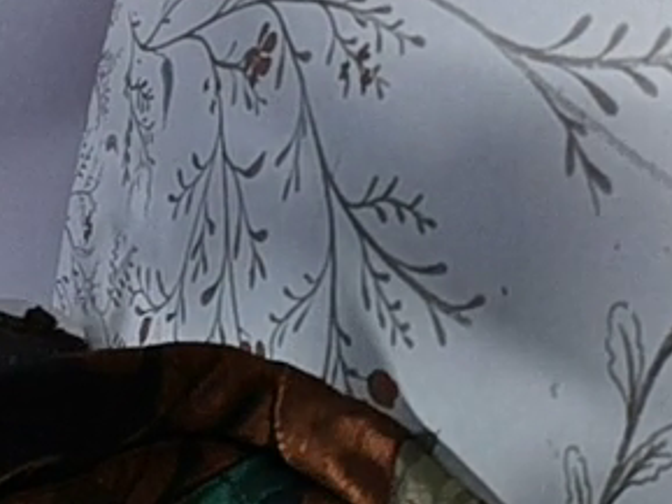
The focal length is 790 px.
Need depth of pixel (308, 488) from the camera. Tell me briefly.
The distance between the lens and pixel (308, 488) is 4.5 in.
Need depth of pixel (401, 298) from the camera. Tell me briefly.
The distance between the lens and pixel (401, 298) is 4.8 in.
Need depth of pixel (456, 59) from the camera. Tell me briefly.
The distance between the lens and pixel (456, 59) is 4.6 in.
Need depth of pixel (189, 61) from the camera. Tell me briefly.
The distance between the lens and pixel (189, 61) is 9.1 in.
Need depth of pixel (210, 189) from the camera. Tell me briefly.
The distance between the lens and pixel (210, 189) is 7.9 in.
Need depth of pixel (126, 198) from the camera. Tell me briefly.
The distance between the lens and pixel (126, 198) is 10.7 in.
